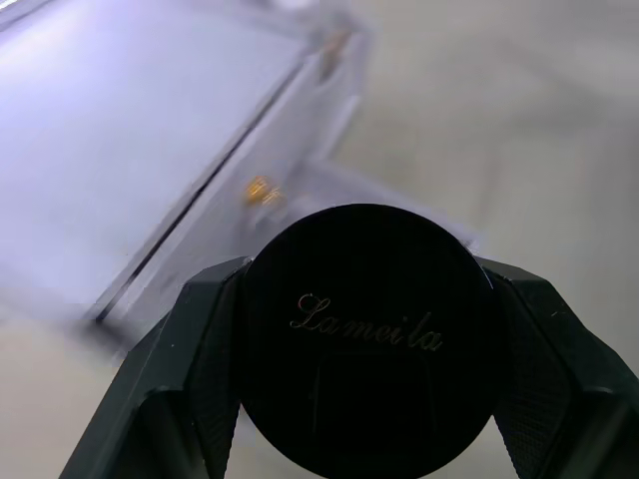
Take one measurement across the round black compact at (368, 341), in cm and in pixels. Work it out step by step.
Physical size ~ 4.9 cm
Edge pixels: (246, 341), (504, 341)
Apparent size = 504 - 246 = 258 px
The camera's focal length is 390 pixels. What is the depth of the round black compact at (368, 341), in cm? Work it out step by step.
Distance = focal length * physical size / apparent size = 390 * 4.9 / 258 = 7.4 cm
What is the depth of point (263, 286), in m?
0.075
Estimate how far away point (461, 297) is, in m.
0.075
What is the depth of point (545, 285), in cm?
7.3
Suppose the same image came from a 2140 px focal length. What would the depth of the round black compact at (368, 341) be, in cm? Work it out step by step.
Distance = focal length * physical size / apparent size = 2140 * 4.9 / 258 = 40.6 cm
